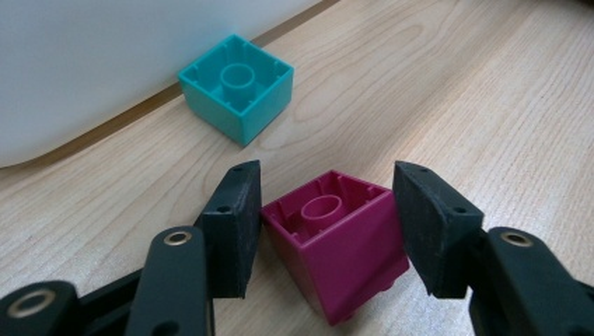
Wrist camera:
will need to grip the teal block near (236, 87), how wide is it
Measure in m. 0.036 meters
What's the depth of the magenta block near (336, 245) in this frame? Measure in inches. 2.8 inches
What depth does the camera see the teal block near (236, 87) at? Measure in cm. 11.4 centimeters
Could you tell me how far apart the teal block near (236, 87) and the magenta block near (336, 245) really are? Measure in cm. 7.2 centimeters
